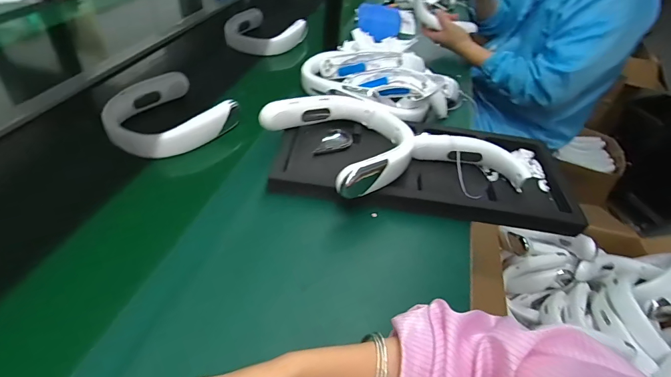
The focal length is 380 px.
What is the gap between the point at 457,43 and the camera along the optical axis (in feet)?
3.363

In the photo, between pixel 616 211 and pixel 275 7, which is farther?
pixel 616 211

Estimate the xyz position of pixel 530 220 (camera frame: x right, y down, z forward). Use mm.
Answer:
(294, 48, 570)

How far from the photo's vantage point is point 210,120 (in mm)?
672

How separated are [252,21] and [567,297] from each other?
113.5 centimetres

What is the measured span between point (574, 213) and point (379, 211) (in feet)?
0.991

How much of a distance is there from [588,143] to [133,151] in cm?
209.4

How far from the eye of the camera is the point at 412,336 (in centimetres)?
34.8

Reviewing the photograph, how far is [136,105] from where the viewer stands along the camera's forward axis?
706 mm

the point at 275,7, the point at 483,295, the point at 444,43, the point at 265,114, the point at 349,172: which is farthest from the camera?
the point at 275,7

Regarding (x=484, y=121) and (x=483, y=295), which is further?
(x=484, y=121)

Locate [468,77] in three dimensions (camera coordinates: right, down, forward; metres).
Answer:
(0.370, -0.309, 1.047)

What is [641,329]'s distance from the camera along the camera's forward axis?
769 millimetres

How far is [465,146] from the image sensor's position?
2.108 ft

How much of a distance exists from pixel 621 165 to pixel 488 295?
1.582m

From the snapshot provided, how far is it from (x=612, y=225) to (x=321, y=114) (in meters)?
1.070

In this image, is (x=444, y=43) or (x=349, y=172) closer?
(x=349, y=172)

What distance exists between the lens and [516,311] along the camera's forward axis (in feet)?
3.042

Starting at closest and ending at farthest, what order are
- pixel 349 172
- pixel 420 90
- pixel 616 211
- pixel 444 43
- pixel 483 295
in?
1. pixel 349 172
2. pixel 420 90
3. pixel 483 295
4. pixel 444 43
5. pixel 616 211

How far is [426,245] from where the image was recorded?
553 mm

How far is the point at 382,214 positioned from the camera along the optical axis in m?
0.572

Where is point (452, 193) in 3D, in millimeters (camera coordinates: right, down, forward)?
(181, 8, 582)

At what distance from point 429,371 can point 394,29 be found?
1.000 metres
